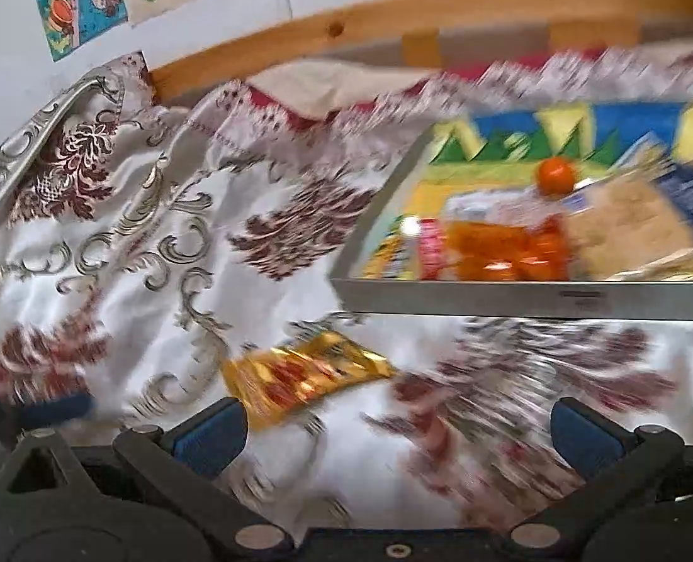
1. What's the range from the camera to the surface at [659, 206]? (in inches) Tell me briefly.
I'd estimate 10.1 inches.
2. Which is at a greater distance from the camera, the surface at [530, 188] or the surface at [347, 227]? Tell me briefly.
The more distant is the surface at [347, 227].
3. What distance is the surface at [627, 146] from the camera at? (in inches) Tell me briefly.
Roughly 14.3 inches from the viewpoint.
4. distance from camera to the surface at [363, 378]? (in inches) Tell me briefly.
Close to 11.6 inches.
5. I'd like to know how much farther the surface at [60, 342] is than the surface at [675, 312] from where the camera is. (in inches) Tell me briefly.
That's about 6.1 inches.
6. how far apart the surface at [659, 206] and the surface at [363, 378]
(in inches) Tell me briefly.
approx 8.9 inches
